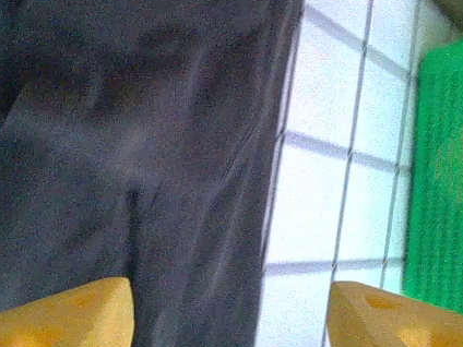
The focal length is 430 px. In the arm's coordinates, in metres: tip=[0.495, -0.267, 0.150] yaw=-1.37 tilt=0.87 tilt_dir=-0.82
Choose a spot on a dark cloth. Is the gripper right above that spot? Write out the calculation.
Dark cloth: at (84, 63)
Spot straight below the gripper: (8, 209)
Offset right in the image ≈ 0.034 m
Offset up in the image ≈ 0.066 m
Image right, in the arm's axes = (cos(yaw), sin(yaw)) = (cos(-1.37), sin(-1.37)) = (0.199, -0.980)
Image up, in the arm's axes = (-sin(yaw), cos(yaw)) = (0.980, 0.199)
Move = offset right × image right + offset up × image up = 0.034 × (0.199, -0.980) + 0.066 × (0.980, 0.199) = (0.071, -0.020) m
Target = tip + move = (0.495, -0.267) + (0.071, -0.020) = (0.566, -0.287) m
Distance to move = √(0.071² + (-0.020)²) = 0.074 m
Lined up (within 0.02 m)? 0.074 ≥ 0.02, so no
